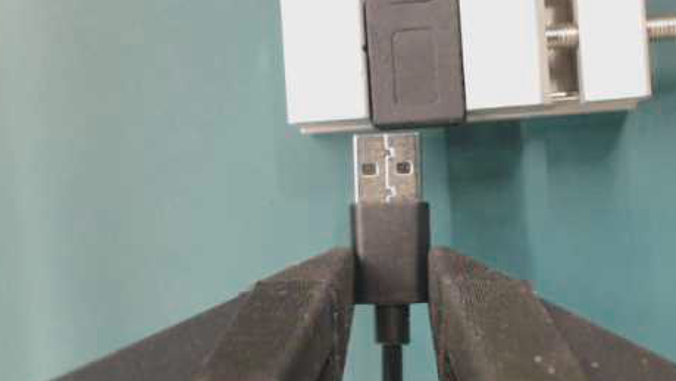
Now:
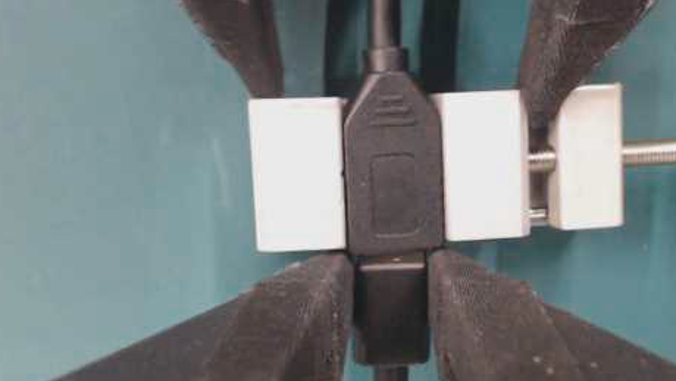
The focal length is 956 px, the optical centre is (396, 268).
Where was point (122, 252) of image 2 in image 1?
[194, 171]
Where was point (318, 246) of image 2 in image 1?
[344, 116]
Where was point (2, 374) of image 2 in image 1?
[106, 297]
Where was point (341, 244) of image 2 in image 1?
[365, 115]
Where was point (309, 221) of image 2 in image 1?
[335, 93]
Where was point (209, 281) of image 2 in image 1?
[275, 187]
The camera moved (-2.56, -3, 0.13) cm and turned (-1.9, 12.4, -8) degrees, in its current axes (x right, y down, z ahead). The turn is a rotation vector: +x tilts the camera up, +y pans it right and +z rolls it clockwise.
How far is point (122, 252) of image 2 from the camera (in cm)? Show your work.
Same point in image 1: (194, 171)
Lens distortion: small
Without the rotation = (194, 171) rotated by (1.9, -12.4, 8) degrees = (-17, 86)
Disparity in y = 86 - 252 = -166 px
Pixels from centre = 86 - 268 = -182 px
Depth = (focal length × move down - pixels from centre × move ahead) / disparity = (956 × (-3) - (-182) × 0.13) / (-166) = (-2868 - (-23.66)) / (-166) = -2844.34 / (-166) = 17.1 cm
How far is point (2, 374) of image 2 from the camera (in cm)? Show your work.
Same point in image 1: (106, 297)
Lens distortion: small
Without the rotation = (106, 297) rotated by (1.9, -12.4, 8) degrees = (-138, 207)
Disparity in y = 207 - 374 = -167 px
Pixels from centre = 207 - 268 = -61 px
Depth = (focal length × move down - pixels from centre × move ahead) / disparity = (956 × (-3) - (-61) × 0.13) / (-167) = (-2868 - (-7.93)) / (-167) = -2860.07 / (-167) = 17.1 cm
